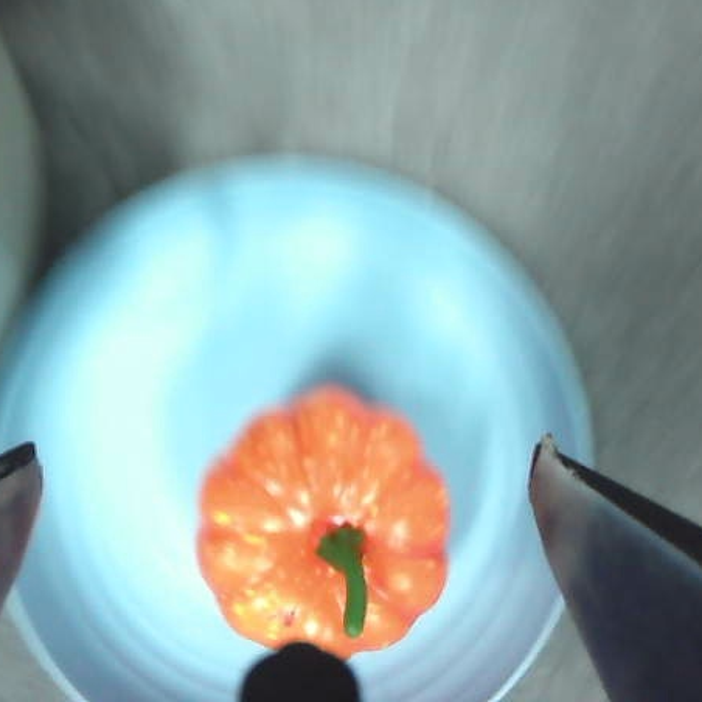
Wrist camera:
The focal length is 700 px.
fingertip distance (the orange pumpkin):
73mm.
